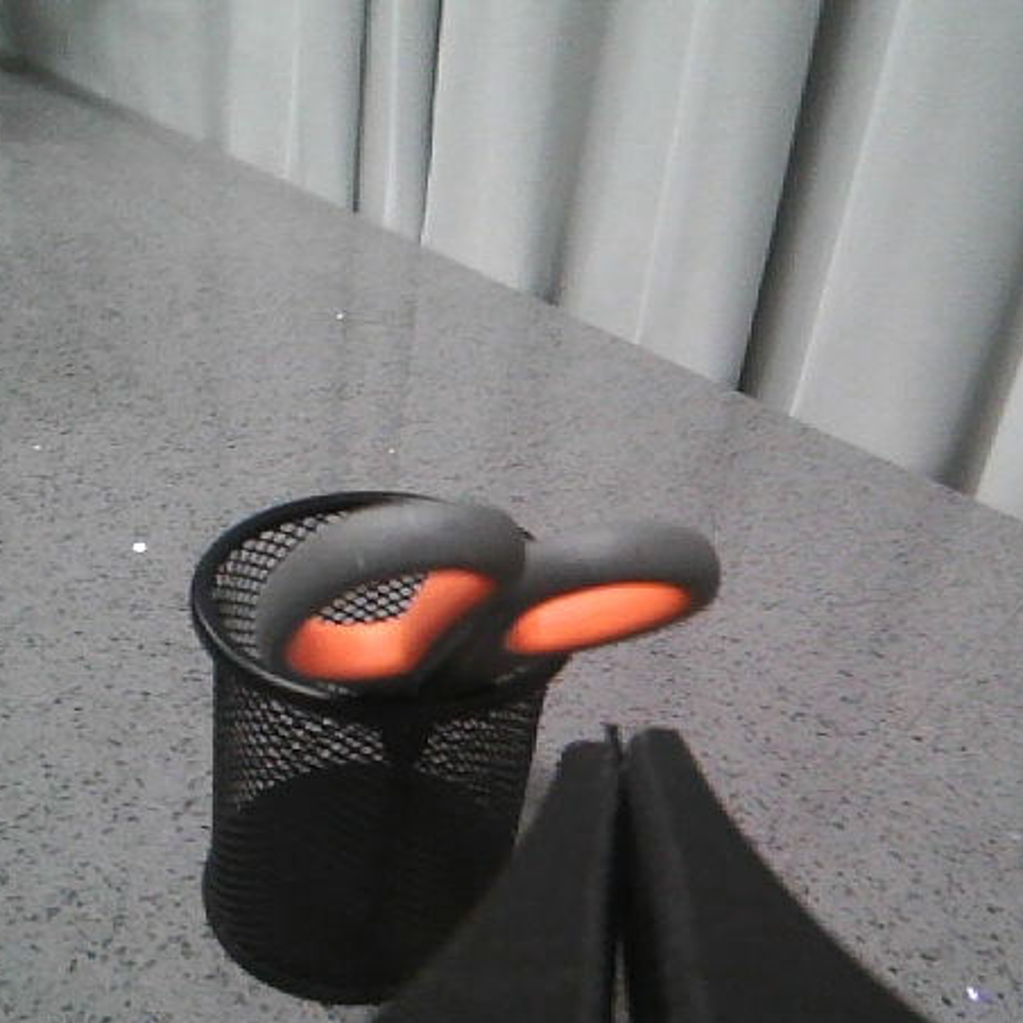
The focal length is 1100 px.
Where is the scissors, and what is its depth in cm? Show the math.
Position in the image: (589, 589)
Endpoints: (263, 595), (716, 595)
Apparent size = 716 − 263 = 453 px
Actual size ≈ 7.5 cm
Distance = focal length × actual size / apparent size = 1100 × 7.5 / 453 = 18.2 cm
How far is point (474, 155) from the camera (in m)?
0.729
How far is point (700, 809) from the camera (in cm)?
9.4
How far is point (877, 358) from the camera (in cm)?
61.8
